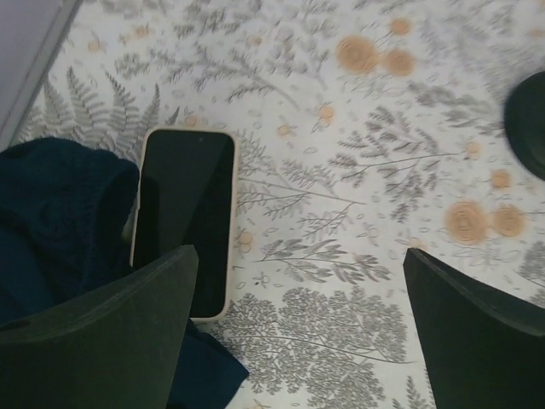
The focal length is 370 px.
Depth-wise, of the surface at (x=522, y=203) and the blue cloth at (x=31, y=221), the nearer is the blue cloth at (x=31, y=221).
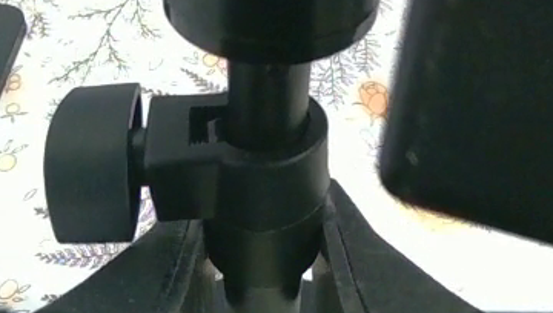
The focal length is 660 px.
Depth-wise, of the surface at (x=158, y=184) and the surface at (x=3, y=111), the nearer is the surface at (x=158, y=184).
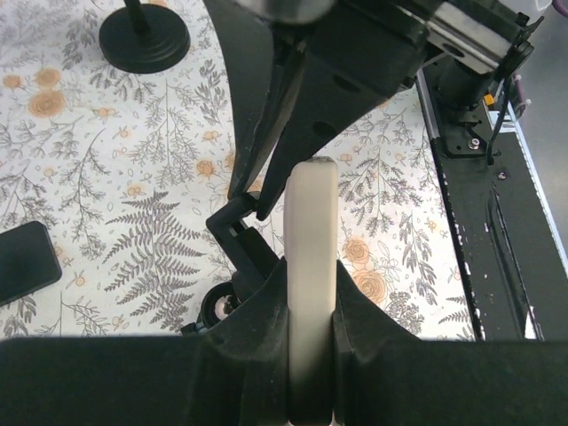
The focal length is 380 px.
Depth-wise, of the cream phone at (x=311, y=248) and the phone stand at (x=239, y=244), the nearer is the cream phone.
